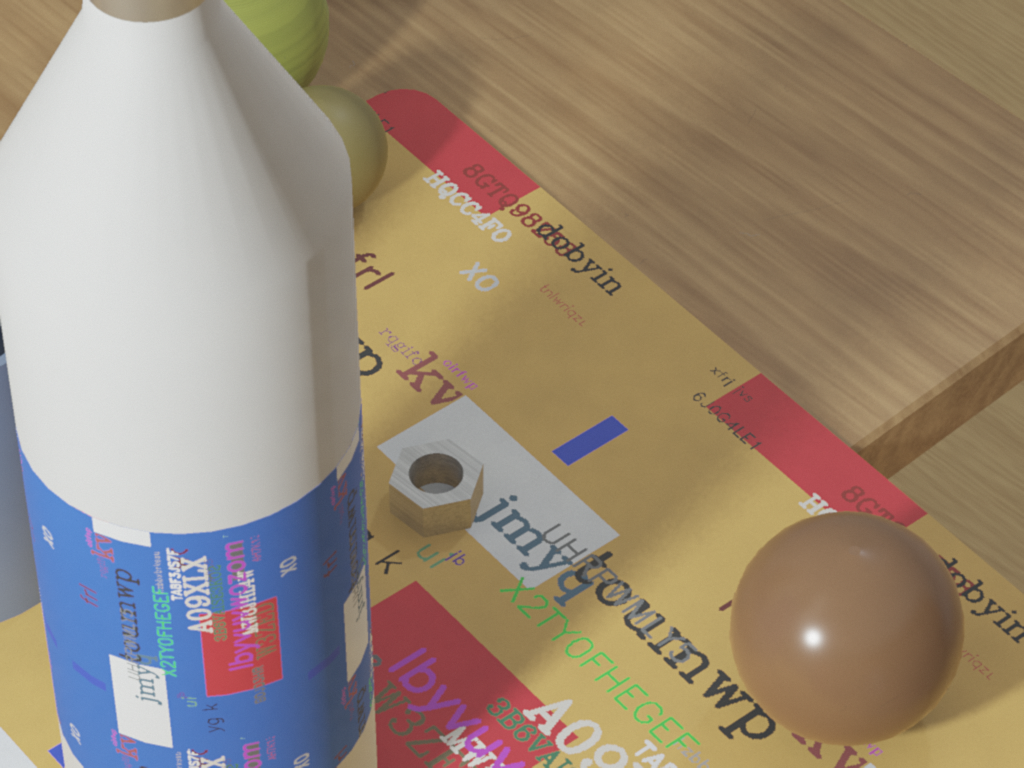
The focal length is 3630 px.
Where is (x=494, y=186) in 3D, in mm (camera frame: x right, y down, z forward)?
(-6, -66, 1211)

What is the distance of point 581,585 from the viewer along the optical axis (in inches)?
42.89

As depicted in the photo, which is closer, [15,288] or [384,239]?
[15,288]

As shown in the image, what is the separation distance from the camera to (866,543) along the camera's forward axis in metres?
1.012

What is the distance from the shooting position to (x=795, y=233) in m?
1.197

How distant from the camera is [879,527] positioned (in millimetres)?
1020

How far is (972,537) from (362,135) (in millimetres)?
1236

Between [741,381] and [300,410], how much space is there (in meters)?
0.292

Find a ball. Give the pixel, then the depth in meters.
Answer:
[847, 628], 1.001 meters

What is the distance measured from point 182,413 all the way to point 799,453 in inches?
12.21

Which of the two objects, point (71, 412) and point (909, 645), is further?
point (909, 645)

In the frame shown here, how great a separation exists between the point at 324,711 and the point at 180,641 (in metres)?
0.059

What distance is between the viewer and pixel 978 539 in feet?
7.701

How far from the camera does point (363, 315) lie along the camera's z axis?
1.169 meters

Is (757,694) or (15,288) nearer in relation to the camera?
(15,288)

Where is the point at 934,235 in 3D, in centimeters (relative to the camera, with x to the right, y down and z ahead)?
(13.9, -4.9, 119.6)

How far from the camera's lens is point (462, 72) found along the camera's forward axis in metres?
1.253

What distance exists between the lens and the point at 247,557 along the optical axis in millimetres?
908
